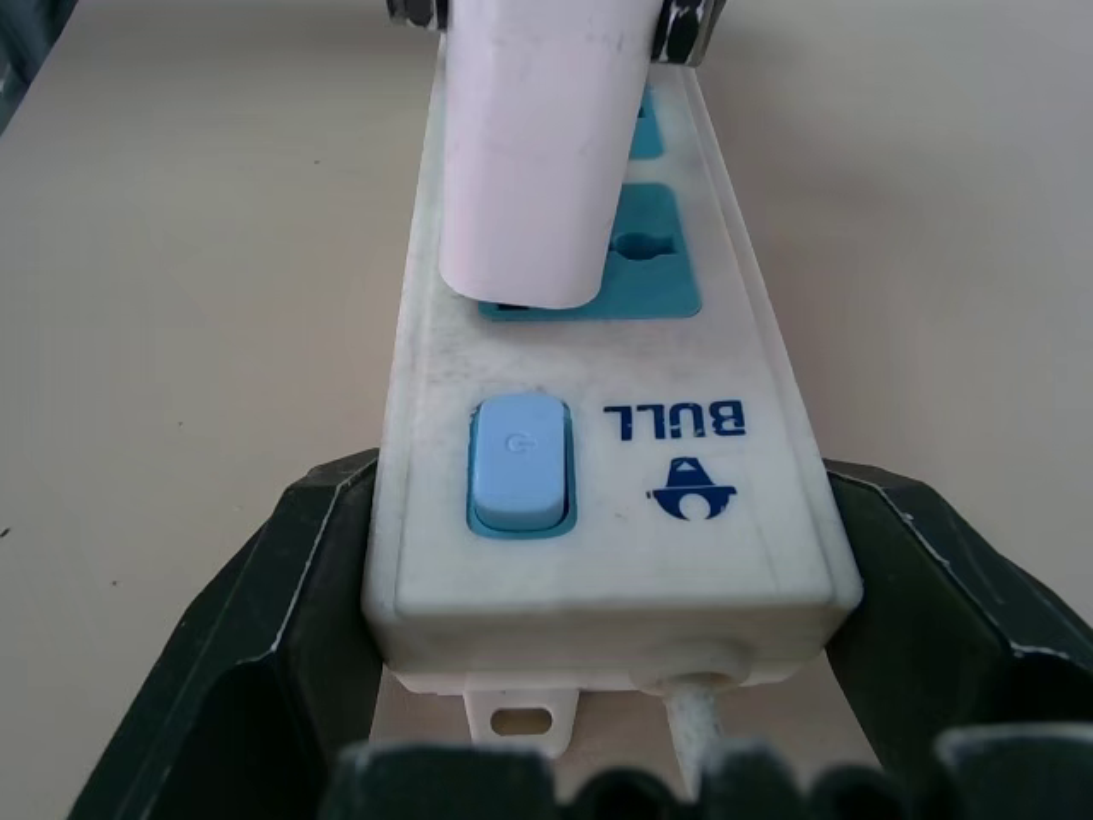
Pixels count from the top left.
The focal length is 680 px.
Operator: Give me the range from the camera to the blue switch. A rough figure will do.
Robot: 80 mm
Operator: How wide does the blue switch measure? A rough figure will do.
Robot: 11 mm
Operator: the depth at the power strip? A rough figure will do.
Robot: 84 mm
